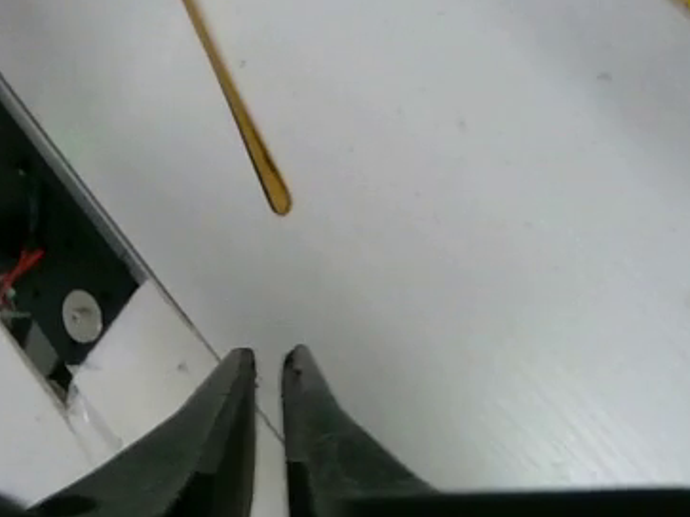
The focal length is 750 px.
[INFO] point (284,90) to point (267,268) straight line (centimeters): 8.5
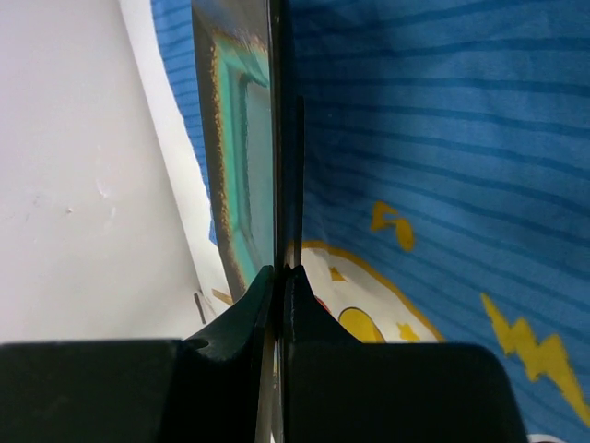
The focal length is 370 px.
[INFO] point (217,276) to point (280,219) straight line (centimeters): 51.9
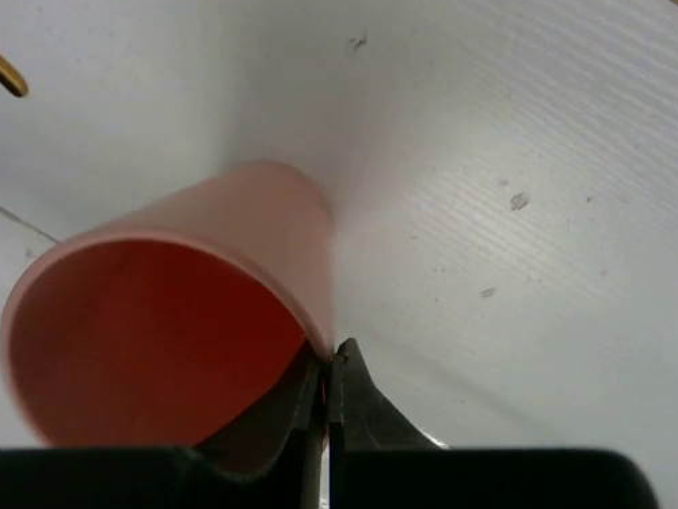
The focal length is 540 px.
[INFO] point (597,33) to point (12,219) straight line (centimeters): 31.7
